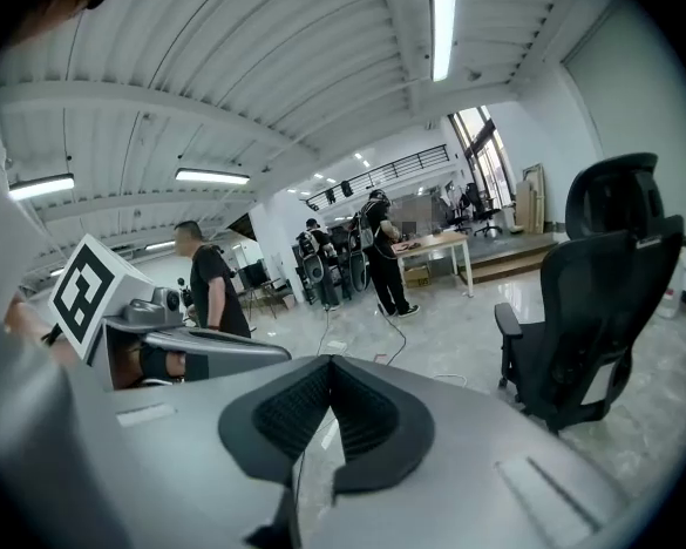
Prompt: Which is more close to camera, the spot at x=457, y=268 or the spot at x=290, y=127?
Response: the spot at x=290, y=127

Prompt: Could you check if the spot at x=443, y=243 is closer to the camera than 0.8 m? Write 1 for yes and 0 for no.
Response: 0

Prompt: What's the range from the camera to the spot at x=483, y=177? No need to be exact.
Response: approx. 4.5 m

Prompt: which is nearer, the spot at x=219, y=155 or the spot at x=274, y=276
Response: the spot at x=219, y=155

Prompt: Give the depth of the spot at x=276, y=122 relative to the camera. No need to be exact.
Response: approx. 1.8 m

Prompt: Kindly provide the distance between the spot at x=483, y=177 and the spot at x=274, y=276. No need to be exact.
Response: approx. 7.2 m

